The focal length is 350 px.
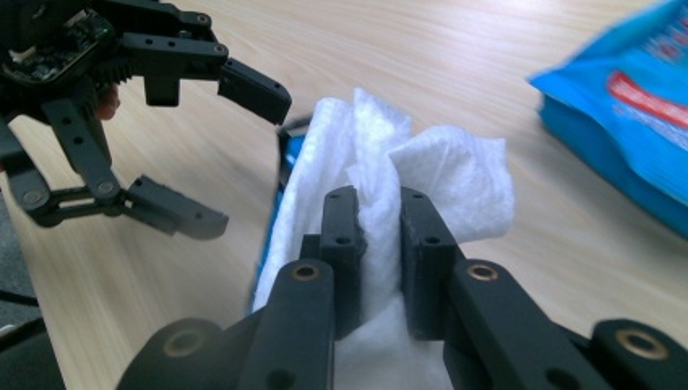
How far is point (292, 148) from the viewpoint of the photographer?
0.216 metres

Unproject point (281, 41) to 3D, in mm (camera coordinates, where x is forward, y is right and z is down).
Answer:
(364, -64, -158)

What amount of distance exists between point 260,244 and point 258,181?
0.052 m

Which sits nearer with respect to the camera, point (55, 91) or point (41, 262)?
point (55, 91)

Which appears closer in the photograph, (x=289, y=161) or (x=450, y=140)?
(x=450, y=140)

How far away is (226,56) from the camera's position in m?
0.186

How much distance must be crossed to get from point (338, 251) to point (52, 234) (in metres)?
0.294

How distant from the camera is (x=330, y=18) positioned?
369 millimetres

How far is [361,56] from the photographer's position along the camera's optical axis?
0.314 metres

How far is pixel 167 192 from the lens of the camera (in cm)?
14.5

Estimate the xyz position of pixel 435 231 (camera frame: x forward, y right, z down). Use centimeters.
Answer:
(7.3, 1.9, 0.8)

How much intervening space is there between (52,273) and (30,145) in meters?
0.193

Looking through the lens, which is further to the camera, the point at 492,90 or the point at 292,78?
the point at 292,78

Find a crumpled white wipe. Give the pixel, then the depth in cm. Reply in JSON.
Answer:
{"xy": [422, 174], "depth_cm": 9.7}

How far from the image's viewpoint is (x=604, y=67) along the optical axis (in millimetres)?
178

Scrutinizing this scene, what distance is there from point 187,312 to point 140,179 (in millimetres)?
90

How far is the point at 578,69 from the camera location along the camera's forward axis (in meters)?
0.184

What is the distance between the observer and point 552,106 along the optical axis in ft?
0.645
